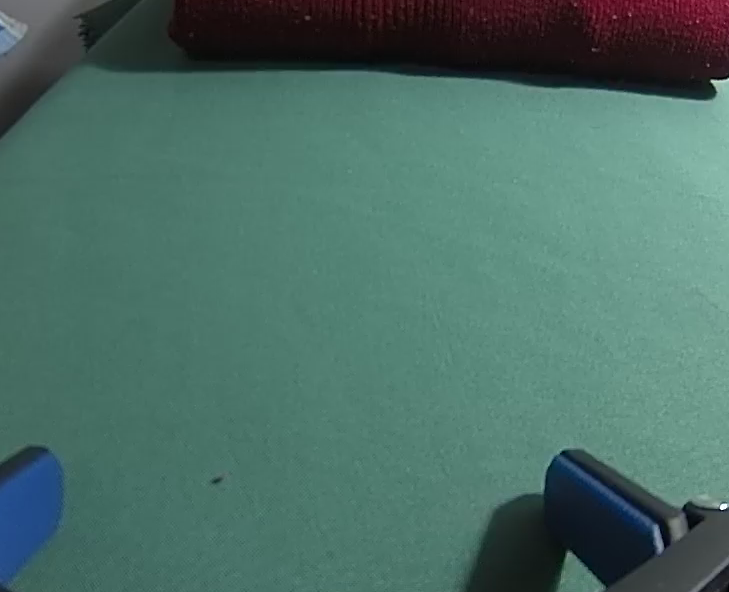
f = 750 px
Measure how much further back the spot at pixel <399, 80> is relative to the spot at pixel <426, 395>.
146 mm

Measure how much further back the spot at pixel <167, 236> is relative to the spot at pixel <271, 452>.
64 mm

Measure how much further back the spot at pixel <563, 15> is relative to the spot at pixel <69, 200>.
69 mm

